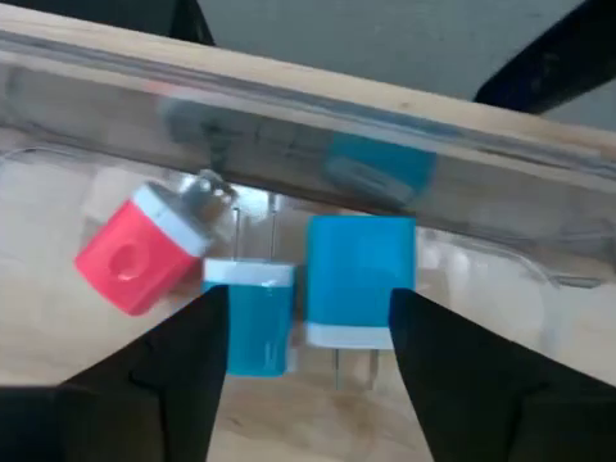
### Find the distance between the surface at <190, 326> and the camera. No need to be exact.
78 millimetres

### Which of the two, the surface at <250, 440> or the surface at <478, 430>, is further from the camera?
The surface at <250, 440>

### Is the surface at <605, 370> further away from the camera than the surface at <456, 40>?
No

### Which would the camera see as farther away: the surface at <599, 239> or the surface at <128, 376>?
The surface at <599, 239>

